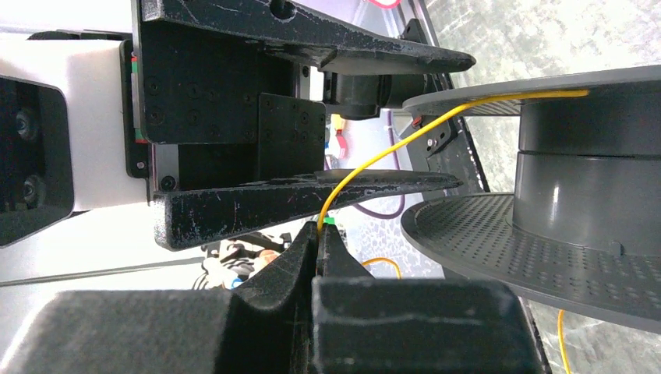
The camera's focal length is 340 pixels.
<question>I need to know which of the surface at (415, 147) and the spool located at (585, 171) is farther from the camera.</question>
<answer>the surface at (415, 147)</answer>
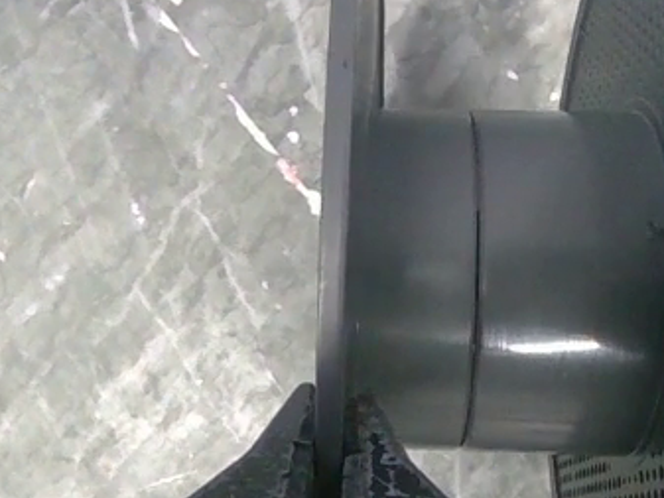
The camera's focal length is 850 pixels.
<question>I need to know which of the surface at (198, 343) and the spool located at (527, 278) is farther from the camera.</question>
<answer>the surface at (198, 343)</answer>
